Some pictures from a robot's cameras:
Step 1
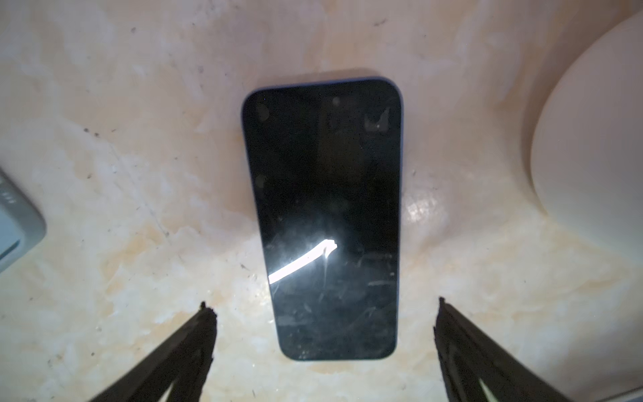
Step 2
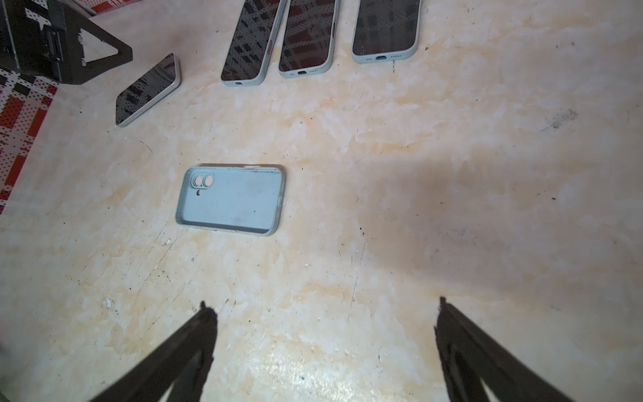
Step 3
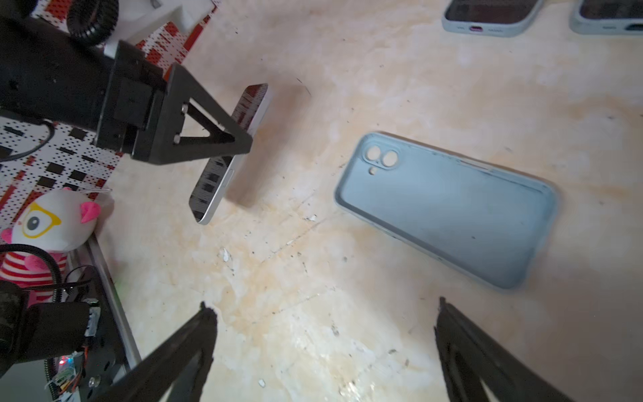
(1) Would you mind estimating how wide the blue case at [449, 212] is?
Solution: Something like 77 millimeters.
